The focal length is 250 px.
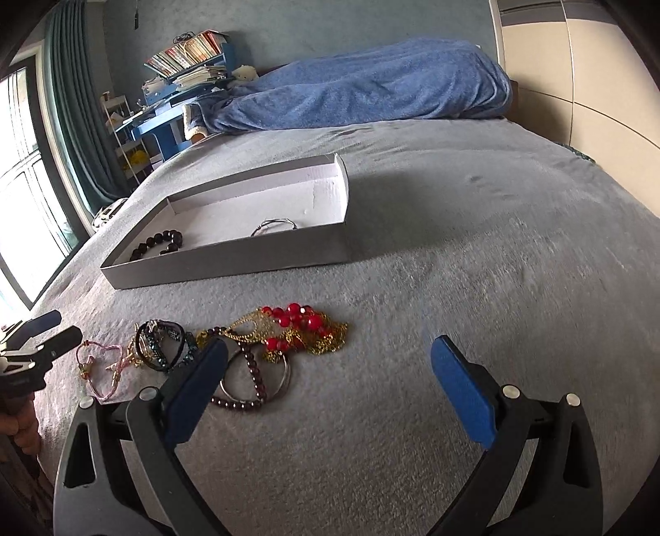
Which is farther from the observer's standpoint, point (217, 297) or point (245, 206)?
point (245, 206)

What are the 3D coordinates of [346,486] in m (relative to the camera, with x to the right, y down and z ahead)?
(0.009, 0.098, 0.084)

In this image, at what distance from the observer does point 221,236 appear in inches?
10.92

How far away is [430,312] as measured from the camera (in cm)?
15.4

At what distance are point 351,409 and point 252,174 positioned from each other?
33.2 cm

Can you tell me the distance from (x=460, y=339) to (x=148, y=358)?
220mm

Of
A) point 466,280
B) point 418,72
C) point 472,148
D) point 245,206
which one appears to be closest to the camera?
point 466,280

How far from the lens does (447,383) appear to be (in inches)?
3.44

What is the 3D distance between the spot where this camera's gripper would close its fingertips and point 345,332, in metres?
0.028

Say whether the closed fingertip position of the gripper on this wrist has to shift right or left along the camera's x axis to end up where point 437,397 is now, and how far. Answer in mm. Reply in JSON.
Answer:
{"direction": "right", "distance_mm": 56}

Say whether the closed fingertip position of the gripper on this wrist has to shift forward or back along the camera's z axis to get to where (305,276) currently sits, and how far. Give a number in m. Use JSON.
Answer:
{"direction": "forward", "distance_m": 0.073}

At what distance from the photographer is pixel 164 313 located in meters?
0.193

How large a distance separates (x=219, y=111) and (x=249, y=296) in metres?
1.089

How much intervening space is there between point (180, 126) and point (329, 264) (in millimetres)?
2205

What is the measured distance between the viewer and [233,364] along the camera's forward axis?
14.8 cm

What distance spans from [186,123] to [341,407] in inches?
48.48

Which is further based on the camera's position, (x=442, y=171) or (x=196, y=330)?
(x=442, y=171)

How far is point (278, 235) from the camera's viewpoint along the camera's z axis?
0.610 ft

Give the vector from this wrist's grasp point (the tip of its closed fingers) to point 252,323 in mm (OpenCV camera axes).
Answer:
(-54, 1, 43)

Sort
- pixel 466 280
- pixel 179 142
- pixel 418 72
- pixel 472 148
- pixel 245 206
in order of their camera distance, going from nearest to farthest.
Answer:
1. pixel 466 280
2. pixel 245 206
3. pixel 472 148
4. pixel 418 72
5. pixel 179 142

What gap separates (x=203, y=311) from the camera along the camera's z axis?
0.188 m

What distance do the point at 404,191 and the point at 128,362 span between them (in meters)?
0.342

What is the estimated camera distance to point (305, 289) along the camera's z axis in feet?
0.626

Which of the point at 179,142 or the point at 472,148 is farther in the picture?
the point at 179,142

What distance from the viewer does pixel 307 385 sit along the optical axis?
13.1 cm

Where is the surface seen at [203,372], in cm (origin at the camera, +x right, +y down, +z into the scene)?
(-4.6, 3.9, 8.2)

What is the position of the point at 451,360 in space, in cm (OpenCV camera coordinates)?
(4.9, 3.5, 8.6)
